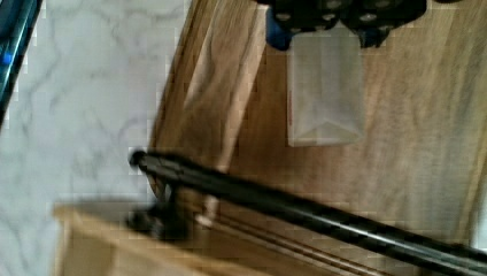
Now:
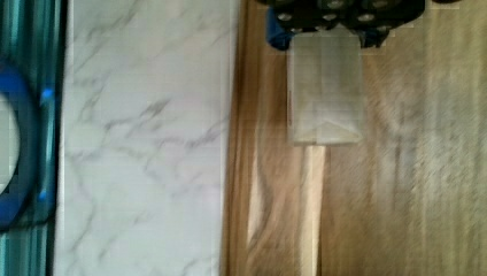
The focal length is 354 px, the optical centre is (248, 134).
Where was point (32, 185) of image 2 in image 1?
[7, 33]
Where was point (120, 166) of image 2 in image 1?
[89, 29]
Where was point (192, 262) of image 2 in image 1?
[130, 123]
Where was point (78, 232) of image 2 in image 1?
[36, 81]
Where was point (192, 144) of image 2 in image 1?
[157, 20]
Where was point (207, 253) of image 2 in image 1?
[145, 117]
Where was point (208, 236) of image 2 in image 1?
[150, 102]
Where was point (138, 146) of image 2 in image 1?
[110, 15]
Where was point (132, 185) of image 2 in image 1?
[95, 48]
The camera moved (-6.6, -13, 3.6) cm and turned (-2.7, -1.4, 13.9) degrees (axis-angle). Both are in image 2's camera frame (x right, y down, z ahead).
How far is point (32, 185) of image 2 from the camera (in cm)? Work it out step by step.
Same point in image 1: (7, 33)
Lens distortion: small
Without the rotation = (7, 33) rotated by (2.7, 1.4, -13.9) degrees = (-2, 77)
Parallax in y = 77 - 185 = -108 px
Pixels from centre = 77 - 134 = -57 px
Depth = (focal length * move down - pixels from centre * move ahead) / parallax = (354 * (-13) - (-57) * 3.6) / (-108) = (-4602 - (-205.2)) / (-108) = -4396.8 / (-108) = 40.7 cm
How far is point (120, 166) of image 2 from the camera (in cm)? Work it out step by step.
Same point in image 1: (89, 29)
Lens distortion: small
Without the rotation = (89, 29) rotated by (2.7, 1.4, -13.9) degrees = (75, 53)
Parallax in y = 53 - 166 = -113 px
Pixels from centre = 53 - 134 = -81 px
Depth = (focal length * move down - pixels from centre * move ahead) / parallax = (354 * (-13) - (-81) * 3.6) / (-113) = (-4602 - (-291.6)) / (-113) = -4310.4 / (-113) = 38.1 cm
